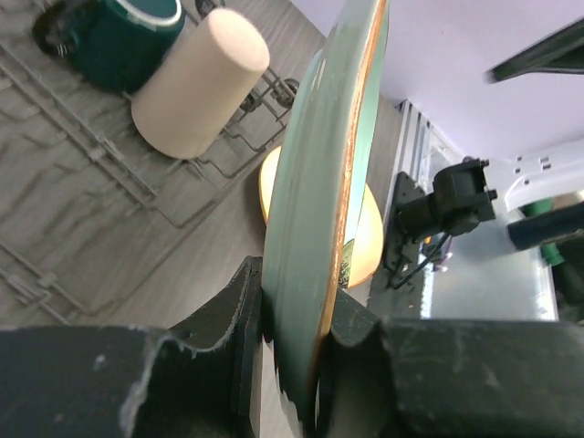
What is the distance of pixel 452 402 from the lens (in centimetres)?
3.0

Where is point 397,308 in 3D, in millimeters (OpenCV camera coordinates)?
(148, 125, 508)

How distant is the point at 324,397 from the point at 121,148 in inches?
13.32

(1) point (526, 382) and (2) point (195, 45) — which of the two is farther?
(2) point (195, 45)

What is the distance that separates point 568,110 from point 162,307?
803mm

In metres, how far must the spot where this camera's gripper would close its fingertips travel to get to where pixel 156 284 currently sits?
0.213

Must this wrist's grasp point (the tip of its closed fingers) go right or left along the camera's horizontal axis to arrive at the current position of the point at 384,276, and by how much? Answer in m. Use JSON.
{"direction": "right", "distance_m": 0.135}

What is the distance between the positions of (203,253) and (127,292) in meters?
0.081

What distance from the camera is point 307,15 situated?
635 mm

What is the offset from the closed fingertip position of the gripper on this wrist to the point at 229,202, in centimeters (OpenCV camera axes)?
(-6.7, -3.9, 25.0)

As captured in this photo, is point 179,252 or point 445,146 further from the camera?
point 445,146

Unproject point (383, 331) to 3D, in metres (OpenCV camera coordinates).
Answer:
(0.009, 0.011, 0.037)

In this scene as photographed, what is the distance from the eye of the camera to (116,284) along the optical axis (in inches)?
11.86

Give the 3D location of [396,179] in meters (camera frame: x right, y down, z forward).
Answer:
(0.180, -0.072, 0.624)

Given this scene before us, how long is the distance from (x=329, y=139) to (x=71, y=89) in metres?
0.352

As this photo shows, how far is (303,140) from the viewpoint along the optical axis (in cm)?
8.0

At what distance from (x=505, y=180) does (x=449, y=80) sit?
0.342 m

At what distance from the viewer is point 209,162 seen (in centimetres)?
40.1

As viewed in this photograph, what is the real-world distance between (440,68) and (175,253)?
614 millimetres

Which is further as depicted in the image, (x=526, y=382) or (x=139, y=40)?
(x=139, y=40)

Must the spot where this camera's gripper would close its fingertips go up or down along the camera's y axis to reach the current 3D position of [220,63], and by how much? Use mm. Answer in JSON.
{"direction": "up", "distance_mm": 143}

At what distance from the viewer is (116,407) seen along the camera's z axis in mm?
30

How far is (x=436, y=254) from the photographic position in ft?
2.007

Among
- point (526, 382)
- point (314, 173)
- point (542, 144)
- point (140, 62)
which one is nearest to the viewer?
point (526, 382)

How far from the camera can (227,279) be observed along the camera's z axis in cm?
36.6

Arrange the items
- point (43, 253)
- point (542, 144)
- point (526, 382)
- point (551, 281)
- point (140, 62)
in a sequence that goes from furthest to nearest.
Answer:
point (551, 281) > point (542, 144) > point (140, 62) > point (43, 253) > point (526, 382)

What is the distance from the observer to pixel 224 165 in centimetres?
41.2
